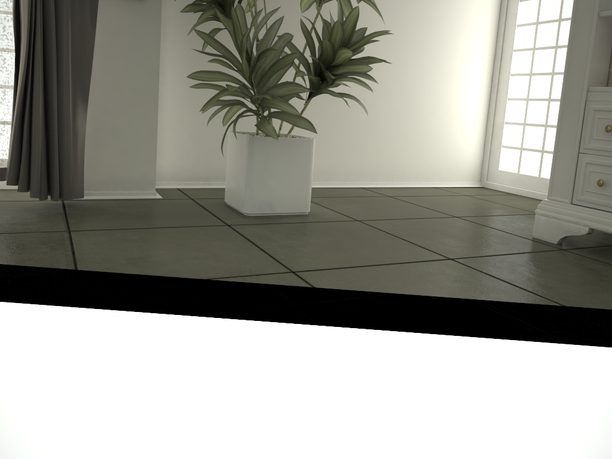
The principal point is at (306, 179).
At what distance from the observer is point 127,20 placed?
2430mm

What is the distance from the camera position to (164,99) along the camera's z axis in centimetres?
285

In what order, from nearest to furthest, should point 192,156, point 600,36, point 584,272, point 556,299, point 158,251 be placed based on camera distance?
point 556,299 → point 158,251 → point 584,272 → point 600,36 → point 192,156

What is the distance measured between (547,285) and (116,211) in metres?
1.67

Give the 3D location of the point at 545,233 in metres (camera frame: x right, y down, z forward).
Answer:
(1.02, 0.23, 2.25)

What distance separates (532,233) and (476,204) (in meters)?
0.74

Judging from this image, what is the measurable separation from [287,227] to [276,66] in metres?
0.66

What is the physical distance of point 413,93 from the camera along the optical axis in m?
3.57

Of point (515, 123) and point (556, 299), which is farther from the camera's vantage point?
point (515, 123)

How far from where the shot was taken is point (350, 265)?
66.8 inches

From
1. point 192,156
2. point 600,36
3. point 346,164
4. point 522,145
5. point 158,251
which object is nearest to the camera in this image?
point 158,251

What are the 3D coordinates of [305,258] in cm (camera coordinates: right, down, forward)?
(0, 26, 173)

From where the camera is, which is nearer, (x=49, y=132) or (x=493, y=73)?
(x=49, y=132)

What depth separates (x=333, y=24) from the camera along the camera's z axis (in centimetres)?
221

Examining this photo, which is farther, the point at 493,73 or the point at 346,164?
the point at 493,73

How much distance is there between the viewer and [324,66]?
237cm

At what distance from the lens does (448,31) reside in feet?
11.9

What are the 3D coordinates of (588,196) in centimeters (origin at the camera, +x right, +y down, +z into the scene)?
(113, 7, 211)

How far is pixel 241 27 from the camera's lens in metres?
2.20

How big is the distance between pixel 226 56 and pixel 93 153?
0.82 meters

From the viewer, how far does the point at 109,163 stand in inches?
97.9

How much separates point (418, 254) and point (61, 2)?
5.53 ft

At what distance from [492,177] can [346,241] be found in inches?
88.4
